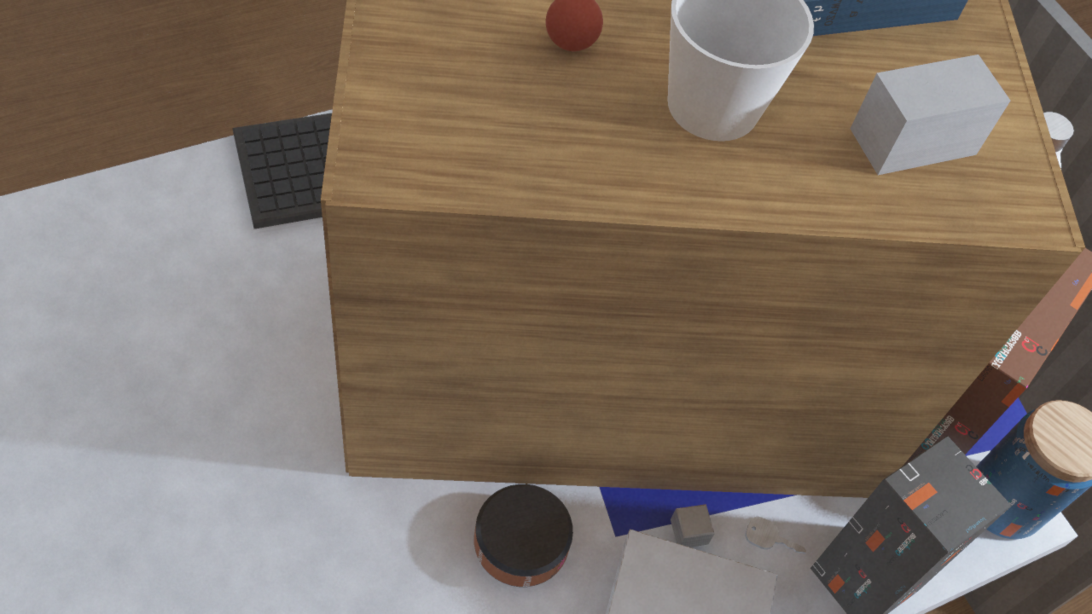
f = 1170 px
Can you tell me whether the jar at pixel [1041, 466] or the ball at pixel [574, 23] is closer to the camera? the ball
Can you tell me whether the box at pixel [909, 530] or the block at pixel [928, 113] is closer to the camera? the block
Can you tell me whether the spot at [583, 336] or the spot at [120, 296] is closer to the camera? the spot at [583, 336]
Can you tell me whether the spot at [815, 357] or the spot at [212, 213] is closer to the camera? the spot at [815, 357]
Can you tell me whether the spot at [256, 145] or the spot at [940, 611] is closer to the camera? the spot at [256, 145]
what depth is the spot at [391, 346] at 34.1 in
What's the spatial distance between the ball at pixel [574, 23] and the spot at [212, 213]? 21.9 in
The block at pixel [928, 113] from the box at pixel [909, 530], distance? 13.1 in
